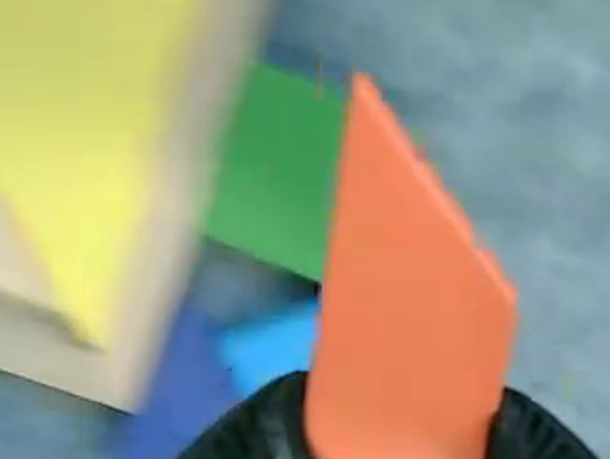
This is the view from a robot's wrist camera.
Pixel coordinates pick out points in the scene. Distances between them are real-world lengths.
The straight-line distance between the point at (566, 193) and the point at (429, 77) is 4 centimetres.
The estimated depth of the point at (197, 152) from the camera is 17 centimetres.
From the point at (283, 75) to the point at (197, 152) it is 2 centimetres.
The actual distance between the point at (208, 257) and the point at (191, 171) is close to 2 centimetres.
The distance from the camera to the point at (191, 171) comes out to 17 centimetres.
